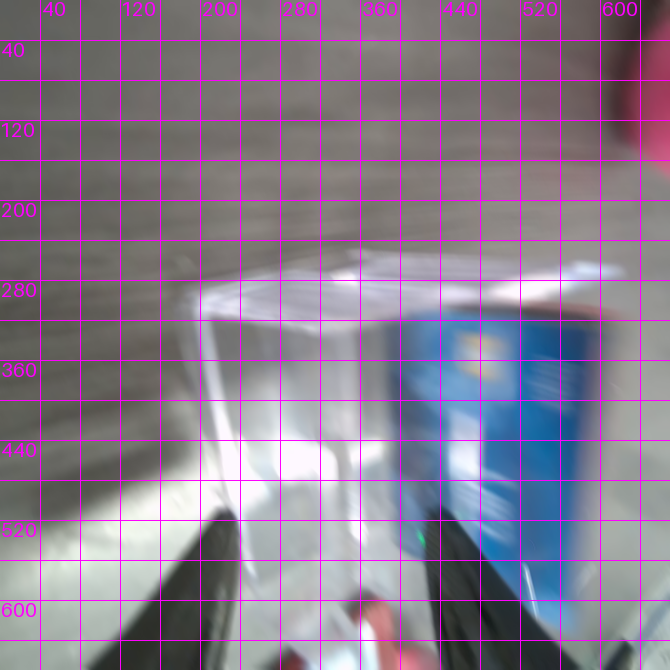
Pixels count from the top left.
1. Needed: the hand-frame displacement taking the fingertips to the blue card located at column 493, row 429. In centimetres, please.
4.6 to the right, 1.9 up, 1.6 forward
